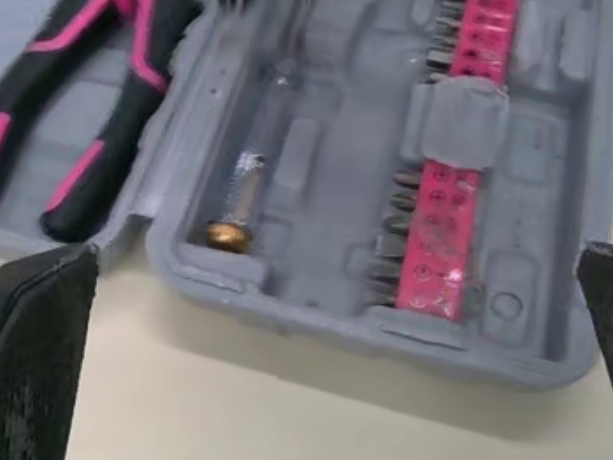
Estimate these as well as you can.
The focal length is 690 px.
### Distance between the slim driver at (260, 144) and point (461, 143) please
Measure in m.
0.059 m.

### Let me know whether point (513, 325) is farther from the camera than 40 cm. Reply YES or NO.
NO.

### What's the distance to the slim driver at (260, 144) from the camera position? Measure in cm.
20.7 cm.

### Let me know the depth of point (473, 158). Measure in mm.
195 mm.

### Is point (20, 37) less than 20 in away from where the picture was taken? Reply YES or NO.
YES.

